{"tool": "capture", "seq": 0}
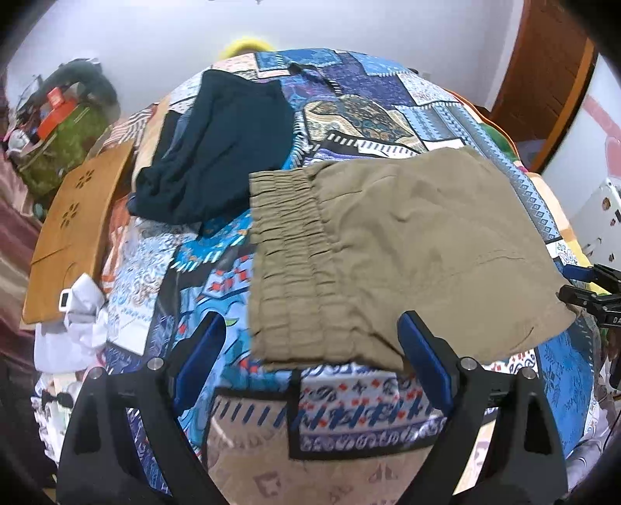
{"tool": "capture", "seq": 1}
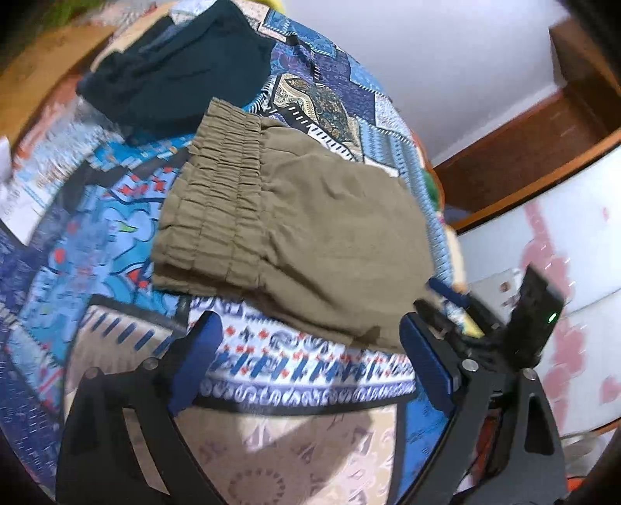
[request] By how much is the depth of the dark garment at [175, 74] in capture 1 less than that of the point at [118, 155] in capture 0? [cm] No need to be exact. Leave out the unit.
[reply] 23
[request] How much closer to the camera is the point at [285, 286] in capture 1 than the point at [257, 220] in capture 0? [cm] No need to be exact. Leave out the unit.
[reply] 5
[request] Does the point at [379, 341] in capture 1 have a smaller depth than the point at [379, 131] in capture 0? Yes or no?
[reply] Yes
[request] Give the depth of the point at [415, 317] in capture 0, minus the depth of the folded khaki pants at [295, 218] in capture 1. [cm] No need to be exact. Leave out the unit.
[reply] -5
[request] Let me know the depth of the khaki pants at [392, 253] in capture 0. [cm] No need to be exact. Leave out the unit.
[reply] 15
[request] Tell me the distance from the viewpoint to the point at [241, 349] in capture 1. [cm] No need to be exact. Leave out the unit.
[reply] 10
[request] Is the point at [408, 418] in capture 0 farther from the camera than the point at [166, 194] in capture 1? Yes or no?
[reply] No
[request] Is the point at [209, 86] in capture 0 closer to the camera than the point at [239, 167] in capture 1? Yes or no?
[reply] No
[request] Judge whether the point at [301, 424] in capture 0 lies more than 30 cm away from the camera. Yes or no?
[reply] No
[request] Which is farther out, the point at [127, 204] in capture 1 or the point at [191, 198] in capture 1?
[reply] point at [127, 204] in capture 1
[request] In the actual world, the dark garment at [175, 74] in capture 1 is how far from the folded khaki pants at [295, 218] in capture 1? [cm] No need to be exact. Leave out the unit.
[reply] 30
